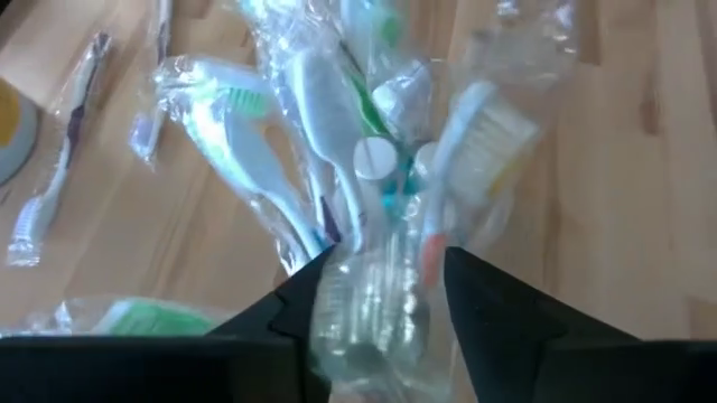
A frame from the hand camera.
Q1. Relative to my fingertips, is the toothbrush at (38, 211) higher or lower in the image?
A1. higher

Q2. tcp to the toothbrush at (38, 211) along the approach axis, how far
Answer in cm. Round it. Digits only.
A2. 15

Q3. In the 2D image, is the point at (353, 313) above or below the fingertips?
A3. below

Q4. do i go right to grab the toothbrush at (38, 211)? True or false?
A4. false

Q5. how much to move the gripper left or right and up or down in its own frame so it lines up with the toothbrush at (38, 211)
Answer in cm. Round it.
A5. 25 to the left, 4 down

